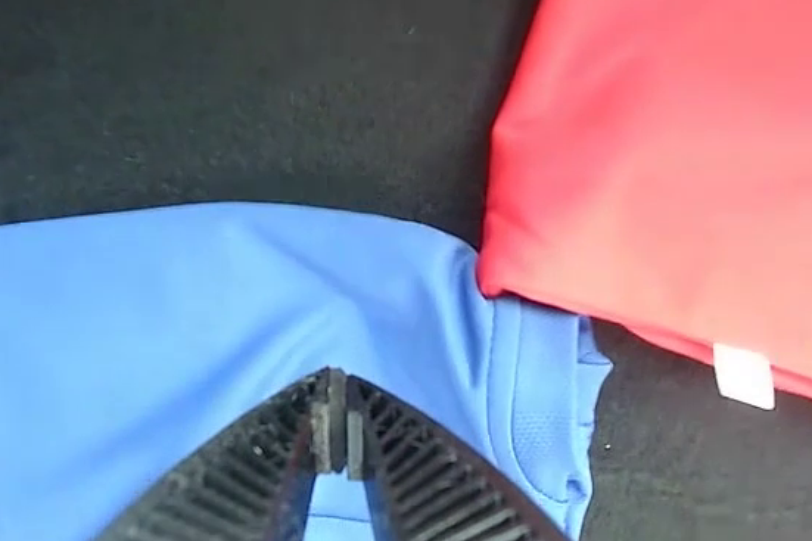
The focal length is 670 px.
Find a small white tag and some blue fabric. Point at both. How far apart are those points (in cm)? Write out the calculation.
Small white tag: pixel (743, 370), depth ≈ 19.1 cm
Blue fabric: pixel (120, 322), depth ≈ 20.1 cm
Offset across the image ≈ 18.1 cm
Depth offset = 20.1 - 19.1 = 1.0 cm
Distance = √(offset across the image² + depth offset²) = √(18.1² + 1.0²) = 18.1 cm
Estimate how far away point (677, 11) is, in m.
0.192
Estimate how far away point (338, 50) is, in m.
0.203
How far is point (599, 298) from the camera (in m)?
0.187
